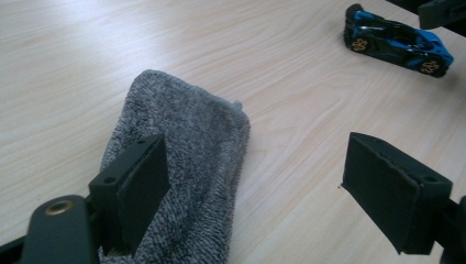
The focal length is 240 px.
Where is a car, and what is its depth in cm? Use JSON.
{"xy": [379, 37], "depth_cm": 30.1}
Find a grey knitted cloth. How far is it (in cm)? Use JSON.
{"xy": [170, 108], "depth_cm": 15.9}
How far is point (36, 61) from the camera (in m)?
0.23
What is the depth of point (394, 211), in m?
0.07
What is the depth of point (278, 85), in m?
0.26
